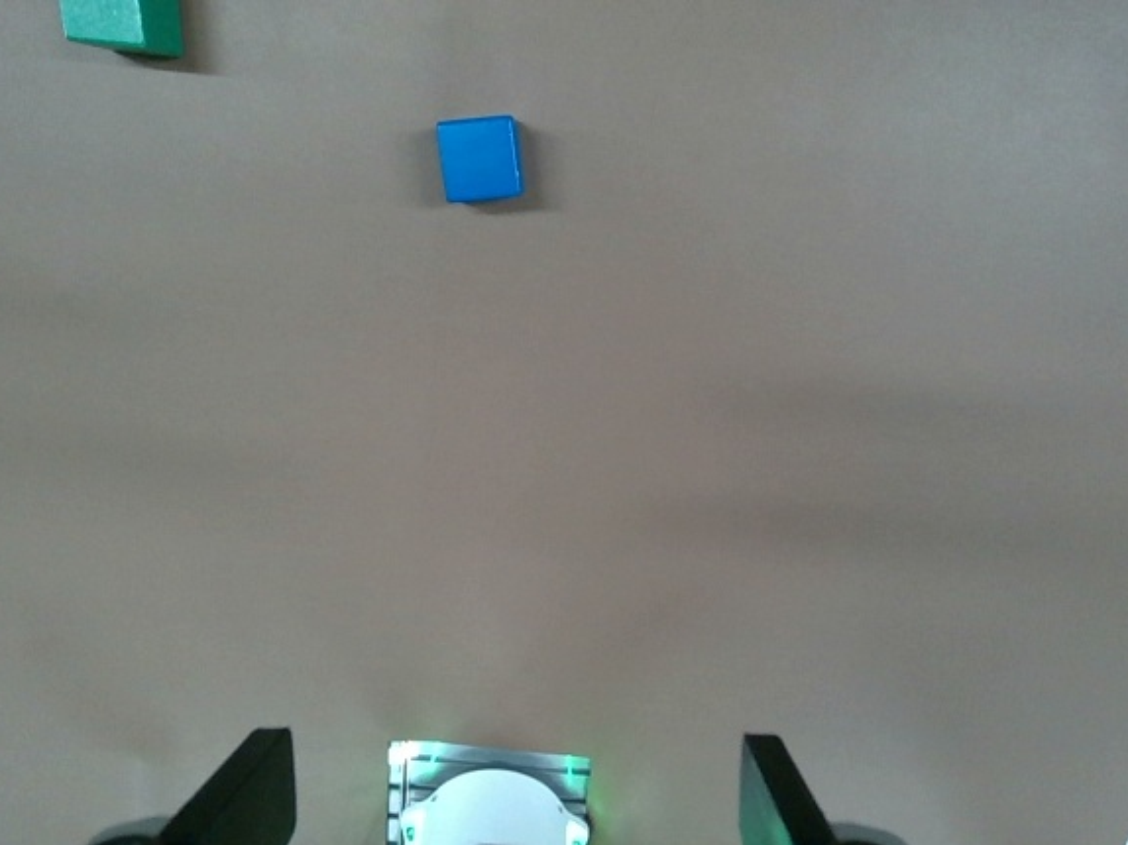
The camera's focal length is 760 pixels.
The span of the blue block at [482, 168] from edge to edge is 5.1 cm.
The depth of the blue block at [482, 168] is 49.3 cm.
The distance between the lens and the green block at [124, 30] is 46.0 cm.
